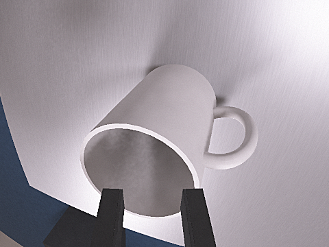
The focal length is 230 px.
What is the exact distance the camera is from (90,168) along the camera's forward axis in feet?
0.518

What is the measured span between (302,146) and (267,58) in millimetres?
107

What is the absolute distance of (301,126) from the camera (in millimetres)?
209

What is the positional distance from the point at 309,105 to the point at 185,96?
135mm

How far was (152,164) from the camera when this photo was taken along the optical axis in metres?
0.211

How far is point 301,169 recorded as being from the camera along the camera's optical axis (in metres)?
0.233

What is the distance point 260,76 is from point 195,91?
70 mm

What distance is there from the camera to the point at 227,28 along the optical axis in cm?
18.5

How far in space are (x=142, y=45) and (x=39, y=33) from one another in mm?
138

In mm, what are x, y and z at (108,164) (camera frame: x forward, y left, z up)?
(179, 45, -34)

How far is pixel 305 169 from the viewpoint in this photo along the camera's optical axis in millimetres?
232

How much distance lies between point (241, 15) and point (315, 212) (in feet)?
0.907

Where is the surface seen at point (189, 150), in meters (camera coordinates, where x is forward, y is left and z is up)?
(0.126, -0.014, -0.015)

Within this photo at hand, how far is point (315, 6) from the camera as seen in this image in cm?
15.0

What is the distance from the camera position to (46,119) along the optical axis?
0.309 m

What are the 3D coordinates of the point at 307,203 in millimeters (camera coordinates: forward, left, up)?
(255, -197, -108)

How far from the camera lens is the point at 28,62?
26.4cm
